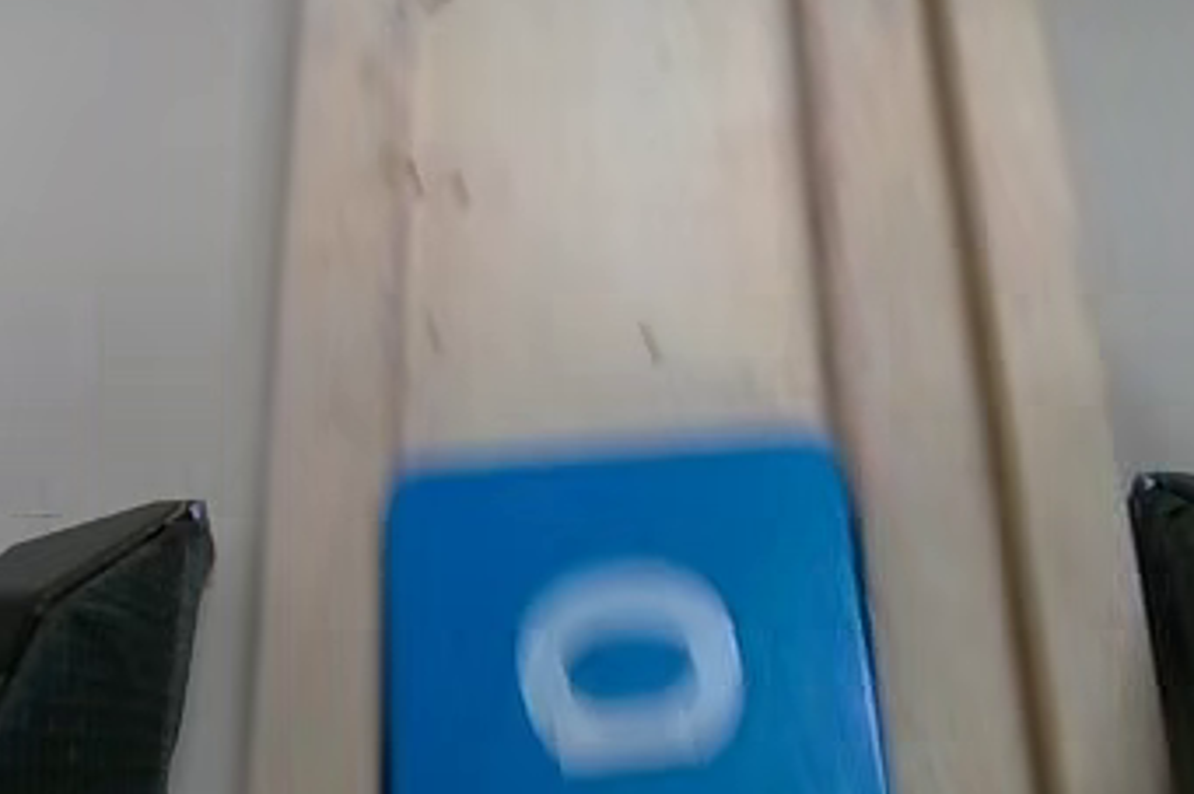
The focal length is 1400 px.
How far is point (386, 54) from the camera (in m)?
0.122
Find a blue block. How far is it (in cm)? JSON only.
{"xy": [635, 715], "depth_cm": 8.8}
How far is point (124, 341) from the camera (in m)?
0.115
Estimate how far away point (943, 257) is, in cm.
10.5
